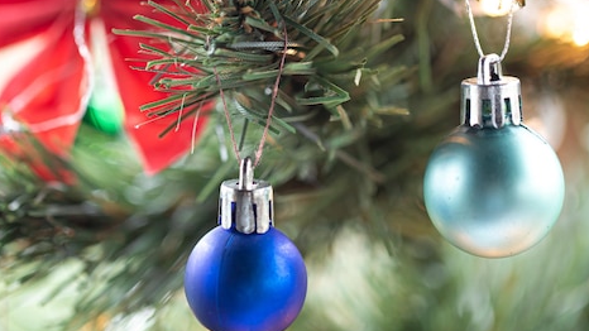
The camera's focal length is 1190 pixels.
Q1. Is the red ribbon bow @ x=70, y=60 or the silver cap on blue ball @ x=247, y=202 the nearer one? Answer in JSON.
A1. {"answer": "silver cap on blue ball"}

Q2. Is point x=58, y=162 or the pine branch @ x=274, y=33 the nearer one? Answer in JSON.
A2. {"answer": "pine branch @ x=274, y=33"}

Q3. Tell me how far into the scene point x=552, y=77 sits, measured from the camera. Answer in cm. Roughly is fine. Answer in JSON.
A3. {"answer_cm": 40}

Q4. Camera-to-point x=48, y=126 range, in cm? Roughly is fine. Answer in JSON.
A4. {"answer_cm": 39}

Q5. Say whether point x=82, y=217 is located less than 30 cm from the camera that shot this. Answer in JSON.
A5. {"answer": false}

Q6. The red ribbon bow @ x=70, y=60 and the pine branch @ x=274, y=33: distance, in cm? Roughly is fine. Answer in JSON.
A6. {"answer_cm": 15}

